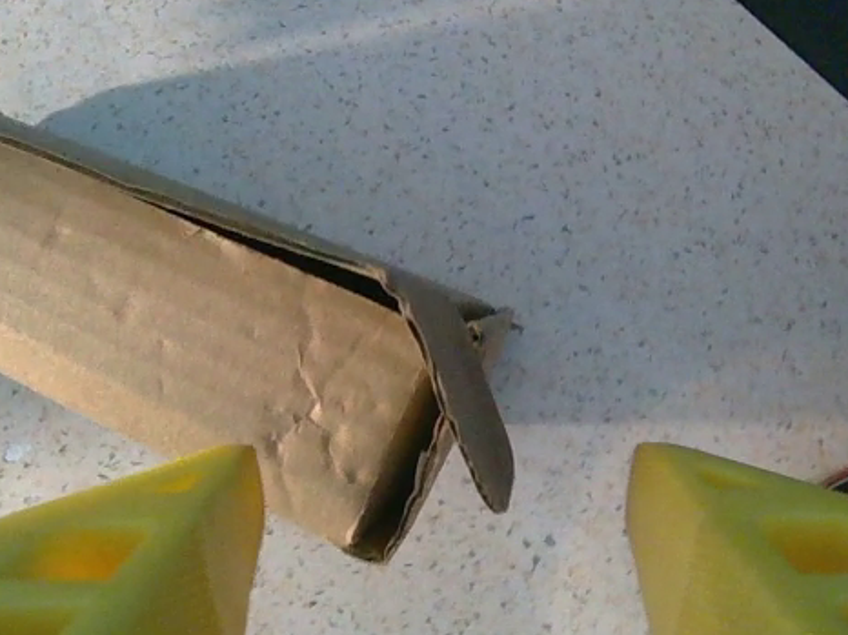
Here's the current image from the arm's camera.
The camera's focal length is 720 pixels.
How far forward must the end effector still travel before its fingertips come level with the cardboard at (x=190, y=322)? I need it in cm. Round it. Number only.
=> 6
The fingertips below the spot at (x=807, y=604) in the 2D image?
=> no
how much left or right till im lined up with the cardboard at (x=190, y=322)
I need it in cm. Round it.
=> left: 5
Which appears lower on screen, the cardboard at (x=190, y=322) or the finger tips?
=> the finger tips
